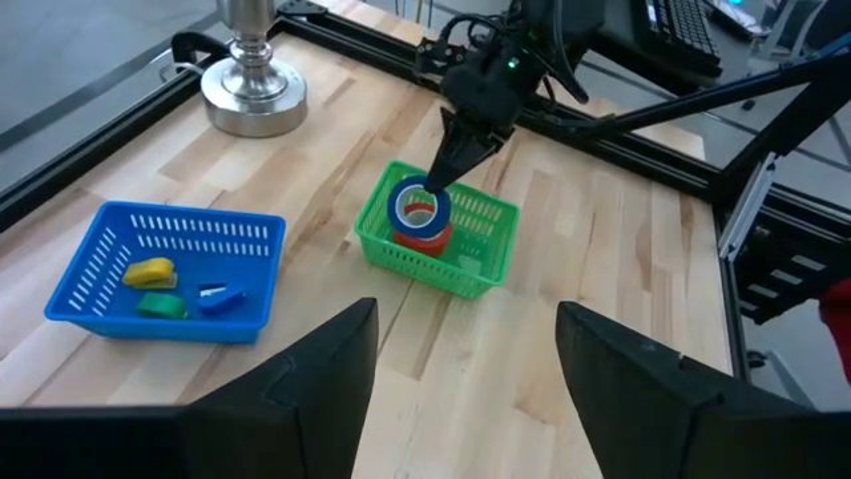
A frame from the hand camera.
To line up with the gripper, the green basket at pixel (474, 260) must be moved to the left in this image.
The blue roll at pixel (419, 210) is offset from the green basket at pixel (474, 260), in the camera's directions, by 6.6 centimetres to the left, 5.8 centimetres up and 3.1 centimetres back.
